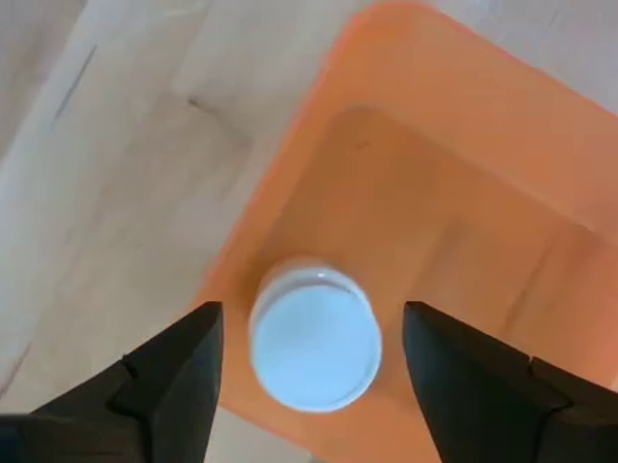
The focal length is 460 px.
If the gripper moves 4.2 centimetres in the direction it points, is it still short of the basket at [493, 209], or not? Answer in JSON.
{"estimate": true}
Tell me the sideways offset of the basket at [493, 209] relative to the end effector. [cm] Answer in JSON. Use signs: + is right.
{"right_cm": 8.0}
